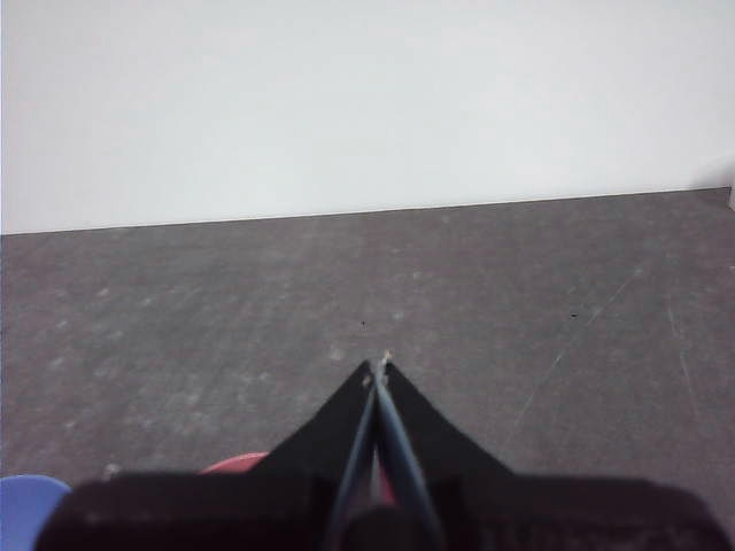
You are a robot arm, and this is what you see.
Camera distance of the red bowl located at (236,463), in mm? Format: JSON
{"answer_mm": 350}

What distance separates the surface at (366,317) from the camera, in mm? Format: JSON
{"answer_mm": 591}

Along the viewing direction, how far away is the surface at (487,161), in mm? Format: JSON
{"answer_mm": 773}

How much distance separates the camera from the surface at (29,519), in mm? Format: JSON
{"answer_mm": 371}

